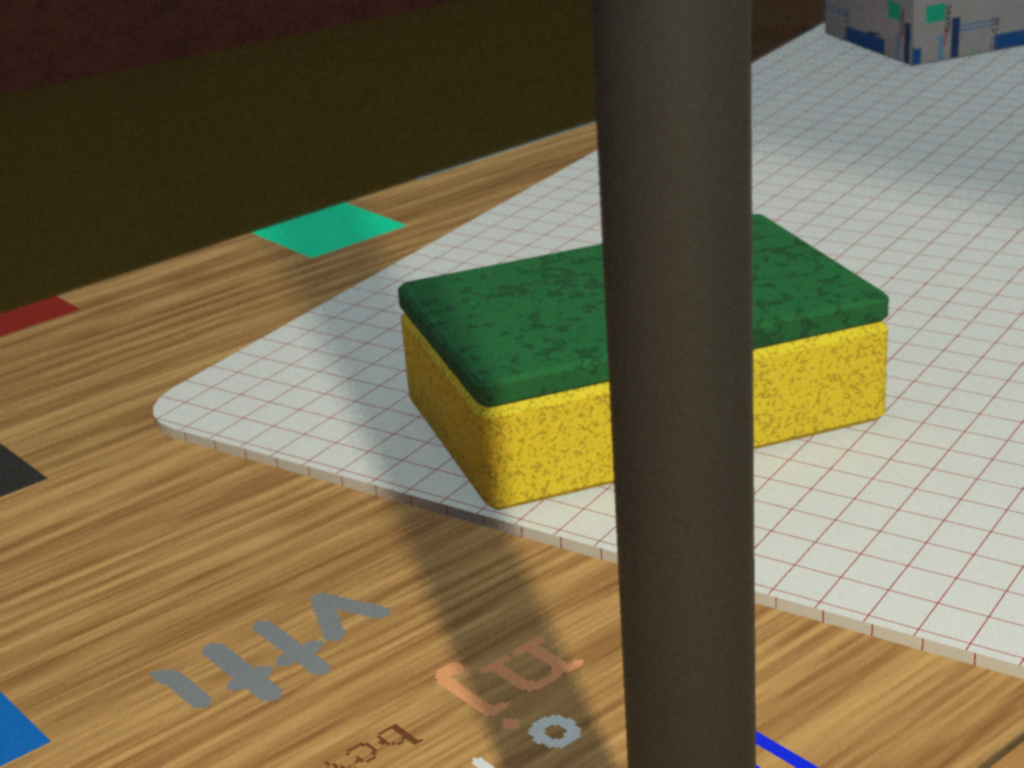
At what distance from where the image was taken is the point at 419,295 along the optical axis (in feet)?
1.216

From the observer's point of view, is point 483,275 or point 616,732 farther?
point 483,275

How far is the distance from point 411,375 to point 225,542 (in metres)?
0.063

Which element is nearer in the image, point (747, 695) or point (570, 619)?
point (747, 695)

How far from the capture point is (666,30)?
0.145 m

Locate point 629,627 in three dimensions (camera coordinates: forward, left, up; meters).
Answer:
(0.177, -0.013, -0.026)

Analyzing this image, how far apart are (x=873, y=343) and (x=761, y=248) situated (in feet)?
0.133

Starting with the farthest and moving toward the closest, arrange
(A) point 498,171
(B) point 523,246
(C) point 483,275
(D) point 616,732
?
(A) point 498,171 > (B) point 523,246 > (C) point 483,275 > (D) point 616,732

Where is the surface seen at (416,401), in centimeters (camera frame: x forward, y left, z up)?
(38.2, 2.2, -0.4)

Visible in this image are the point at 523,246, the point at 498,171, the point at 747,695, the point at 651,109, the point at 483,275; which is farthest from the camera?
the point at 498,171

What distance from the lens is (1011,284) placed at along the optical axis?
43.0 centimetres

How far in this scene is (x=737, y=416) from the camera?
164 mm

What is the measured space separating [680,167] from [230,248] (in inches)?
14.45

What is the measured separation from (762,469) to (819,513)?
0.071 feet

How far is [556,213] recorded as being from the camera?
1.650 feet

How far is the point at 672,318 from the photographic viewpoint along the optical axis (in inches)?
6.18

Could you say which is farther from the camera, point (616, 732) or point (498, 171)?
point (498, 171)

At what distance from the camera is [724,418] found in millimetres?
163

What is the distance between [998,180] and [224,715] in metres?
0.315

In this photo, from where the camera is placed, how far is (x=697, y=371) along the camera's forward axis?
159 mm

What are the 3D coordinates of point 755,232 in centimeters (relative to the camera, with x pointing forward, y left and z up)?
(39.2, -5.8, 3.6)

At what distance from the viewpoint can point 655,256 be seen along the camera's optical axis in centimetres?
15.5

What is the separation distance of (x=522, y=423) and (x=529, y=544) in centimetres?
2.5
